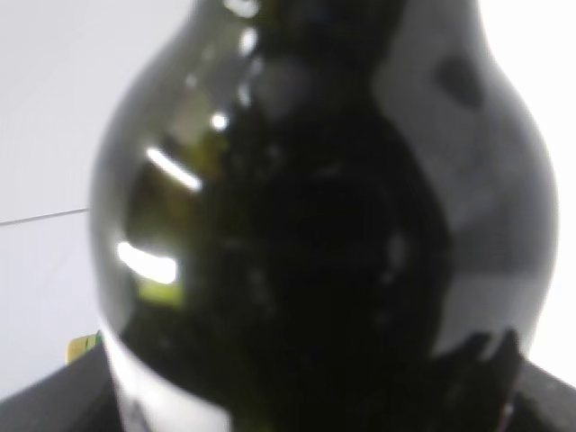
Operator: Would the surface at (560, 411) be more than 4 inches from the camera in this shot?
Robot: no
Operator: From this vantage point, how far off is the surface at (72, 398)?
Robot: about 2.7 inches
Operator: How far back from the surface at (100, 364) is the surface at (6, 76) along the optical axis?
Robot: about 10.6 inches
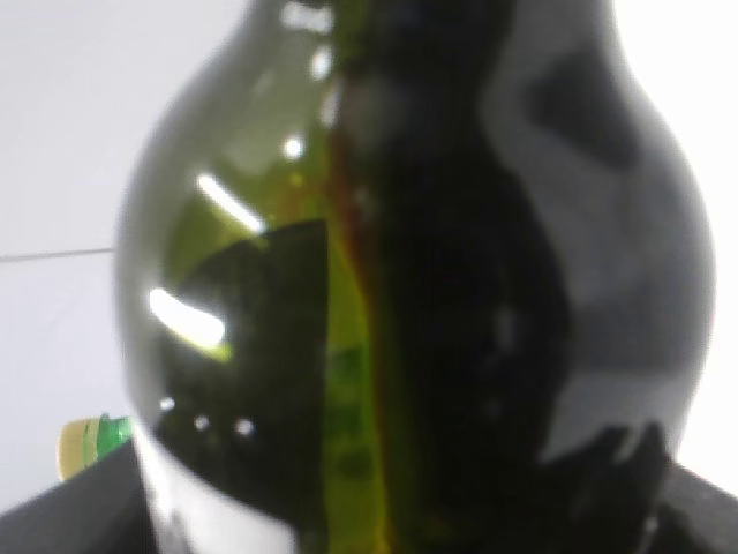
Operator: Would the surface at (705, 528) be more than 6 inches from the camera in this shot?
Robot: no
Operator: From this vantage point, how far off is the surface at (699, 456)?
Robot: about 7.2 inches
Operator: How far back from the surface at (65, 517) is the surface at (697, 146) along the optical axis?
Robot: about 4.5 inches
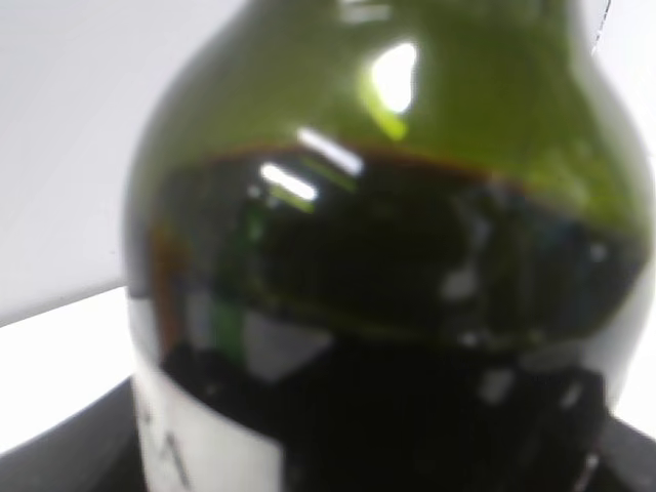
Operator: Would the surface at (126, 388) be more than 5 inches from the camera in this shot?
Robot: no
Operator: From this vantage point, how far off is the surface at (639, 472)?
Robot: about 2.6 inches
